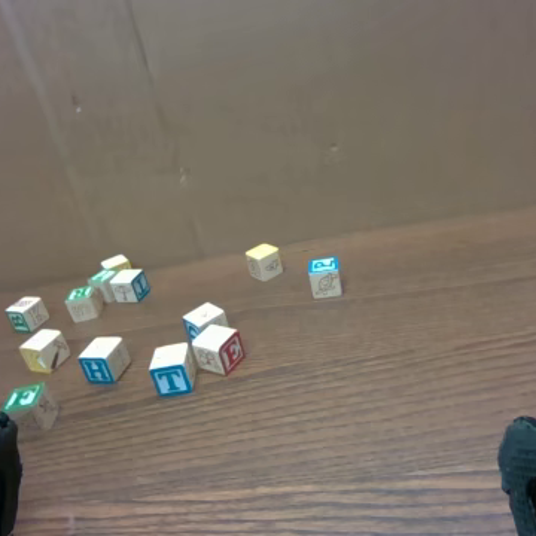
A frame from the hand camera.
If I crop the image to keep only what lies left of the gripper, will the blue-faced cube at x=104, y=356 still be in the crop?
Yes.

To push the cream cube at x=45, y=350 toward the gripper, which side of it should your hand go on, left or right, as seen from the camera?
Left.

